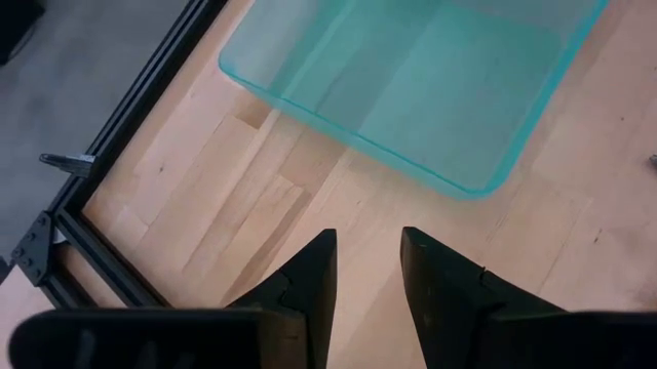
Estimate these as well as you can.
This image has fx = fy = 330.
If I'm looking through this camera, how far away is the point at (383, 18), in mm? 333
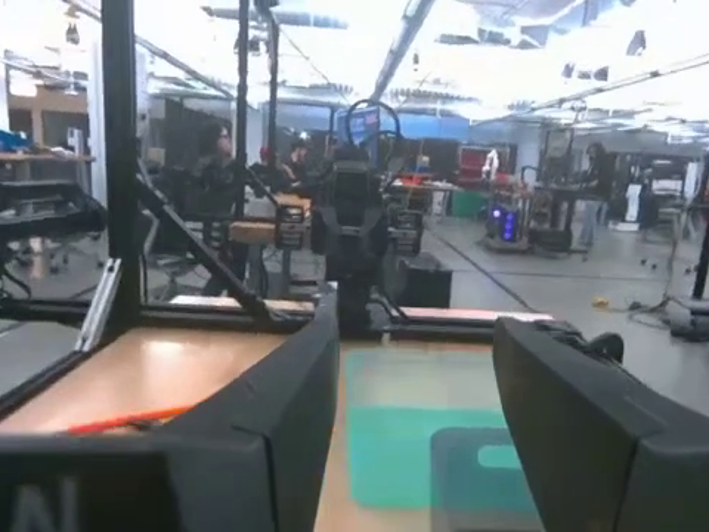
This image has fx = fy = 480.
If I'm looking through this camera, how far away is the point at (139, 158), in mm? 717
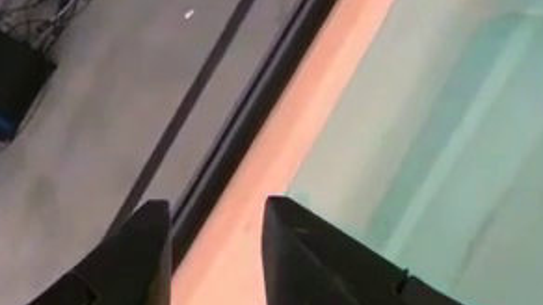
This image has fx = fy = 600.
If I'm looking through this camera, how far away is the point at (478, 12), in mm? 394
